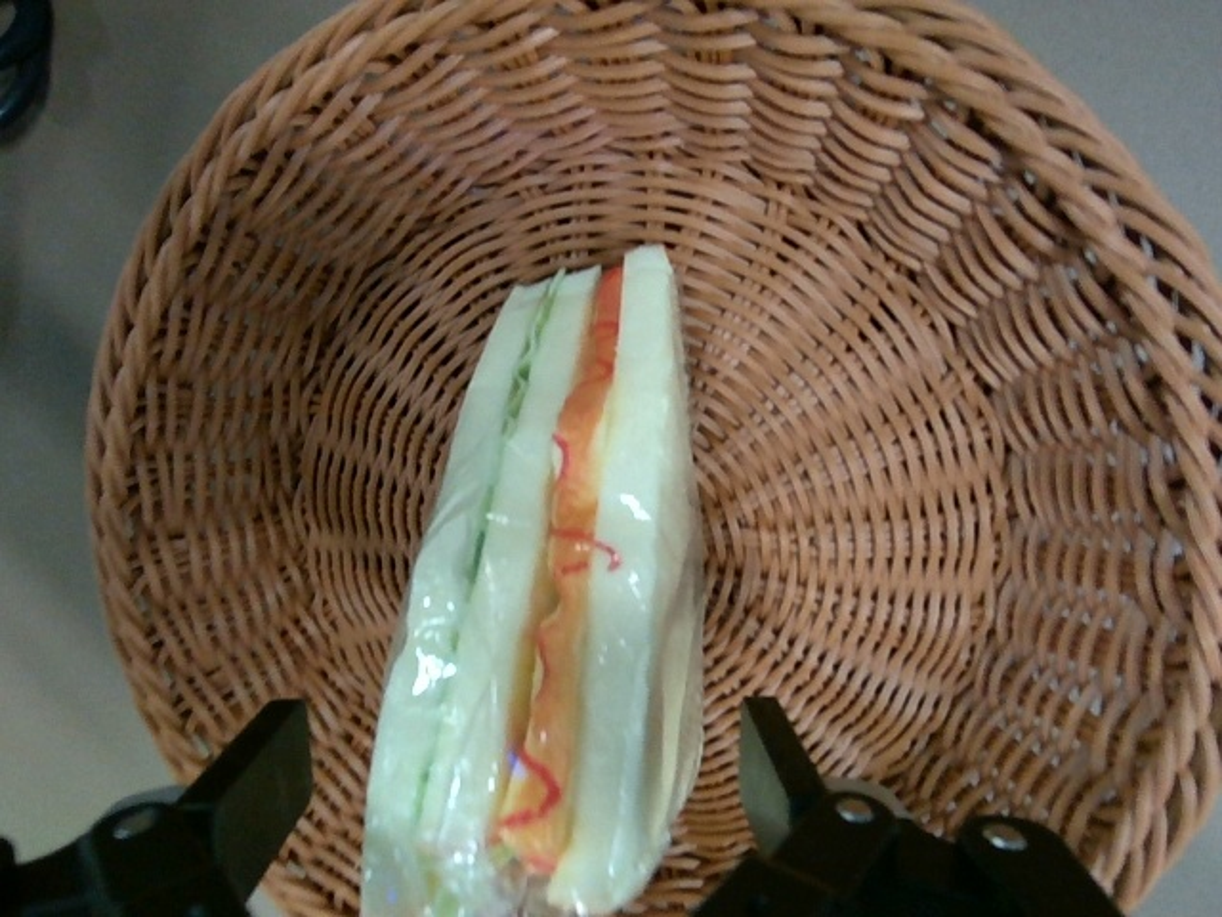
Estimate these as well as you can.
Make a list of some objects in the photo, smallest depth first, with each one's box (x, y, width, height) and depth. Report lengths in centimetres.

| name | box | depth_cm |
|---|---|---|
| wrapped sandwich | [361, 246, 342, 671] | 12.5 |
| brown wicker basket | [88, 0, 1134, 915] | 19.3 |

